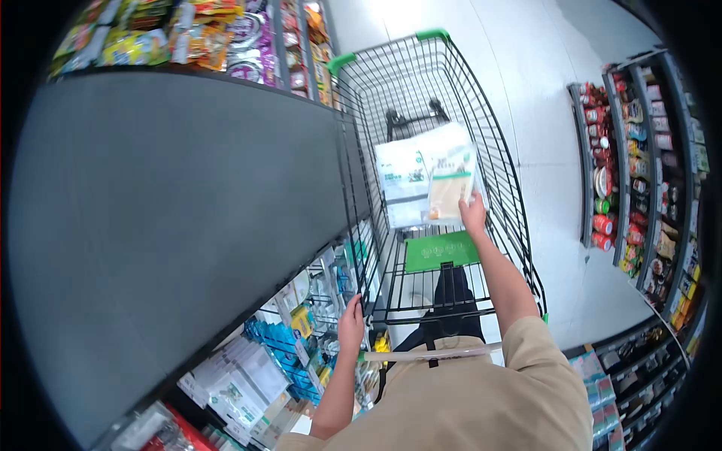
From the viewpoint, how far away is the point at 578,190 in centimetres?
100.0

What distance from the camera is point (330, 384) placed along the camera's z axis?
0.461 m

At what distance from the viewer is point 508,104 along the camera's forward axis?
989mm

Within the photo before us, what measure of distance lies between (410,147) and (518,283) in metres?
0.628

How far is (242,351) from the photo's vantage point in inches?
22.55

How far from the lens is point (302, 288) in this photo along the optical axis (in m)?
0.806

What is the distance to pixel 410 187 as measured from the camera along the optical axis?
83.3cm

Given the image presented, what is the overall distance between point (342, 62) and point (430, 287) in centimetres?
109.3

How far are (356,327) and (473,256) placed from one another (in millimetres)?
394

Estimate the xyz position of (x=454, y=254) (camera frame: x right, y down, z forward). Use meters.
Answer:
(0.282, 0.071, 0.670)

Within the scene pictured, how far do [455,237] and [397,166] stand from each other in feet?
1.105

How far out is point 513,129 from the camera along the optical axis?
1.030 meters

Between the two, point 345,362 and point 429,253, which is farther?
point 429,253

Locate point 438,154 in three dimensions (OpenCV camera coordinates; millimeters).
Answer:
(274, -281, 775)

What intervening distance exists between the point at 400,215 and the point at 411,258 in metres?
0.199

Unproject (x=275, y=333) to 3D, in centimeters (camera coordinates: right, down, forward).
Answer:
(-32.3, 37.7, 75.3)

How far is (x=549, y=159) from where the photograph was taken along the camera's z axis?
100.1 centimetres

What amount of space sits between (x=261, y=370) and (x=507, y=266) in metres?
0.704

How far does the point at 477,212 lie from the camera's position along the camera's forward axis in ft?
1.818

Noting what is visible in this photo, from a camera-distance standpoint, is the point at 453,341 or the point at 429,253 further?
the point at 429,253
